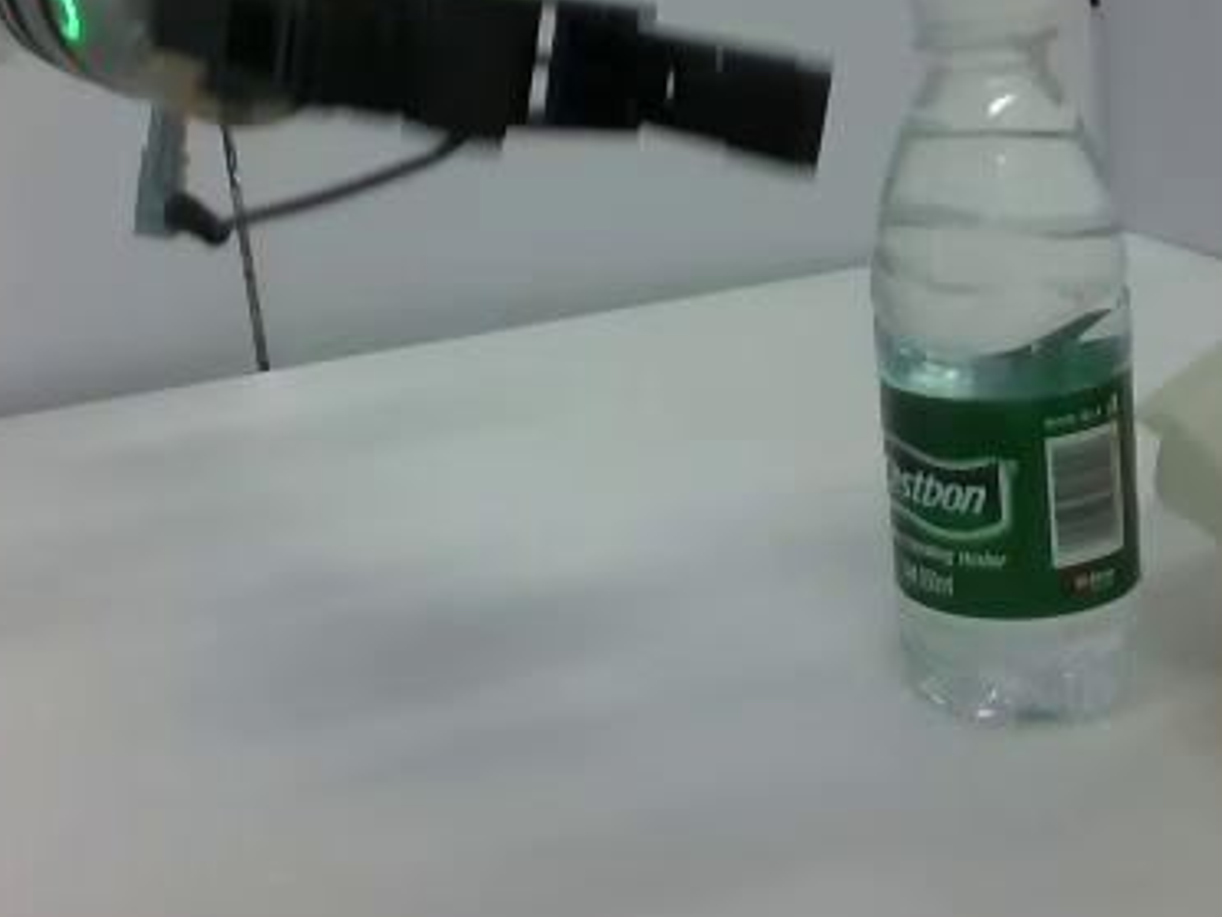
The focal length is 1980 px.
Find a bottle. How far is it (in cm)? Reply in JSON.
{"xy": [1000, 258], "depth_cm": 44.6}
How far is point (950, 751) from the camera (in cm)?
46.7
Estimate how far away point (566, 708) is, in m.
0.51
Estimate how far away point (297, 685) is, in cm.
53.6
